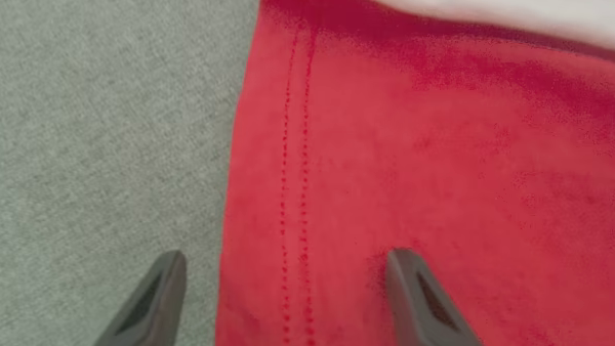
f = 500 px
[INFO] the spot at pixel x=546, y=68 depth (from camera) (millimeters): 156
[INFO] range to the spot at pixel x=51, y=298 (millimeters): 132
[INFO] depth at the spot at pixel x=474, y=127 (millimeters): 151
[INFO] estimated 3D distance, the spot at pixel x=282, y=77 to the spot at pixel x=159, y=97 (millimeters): 41
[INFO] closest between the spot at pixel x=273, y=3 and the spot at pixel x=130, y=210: spot at pixel x=130, y=210
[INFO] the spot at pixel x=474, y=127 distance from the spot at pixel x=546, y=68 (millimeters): 29
